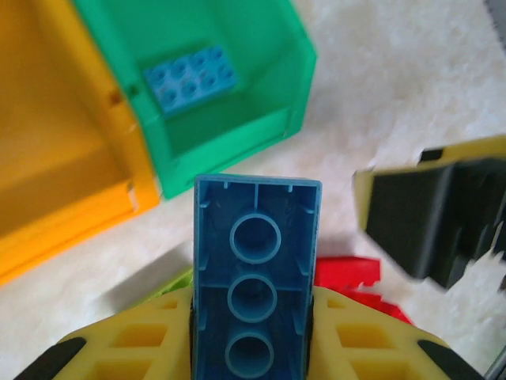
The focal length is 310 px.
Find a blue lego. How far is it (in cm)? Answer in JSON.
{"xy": [257, 222], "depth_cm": 8.6}
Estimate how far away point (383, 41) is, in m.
0.333
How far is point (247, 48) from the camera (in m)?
0.229
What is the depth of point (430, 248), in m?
0.145
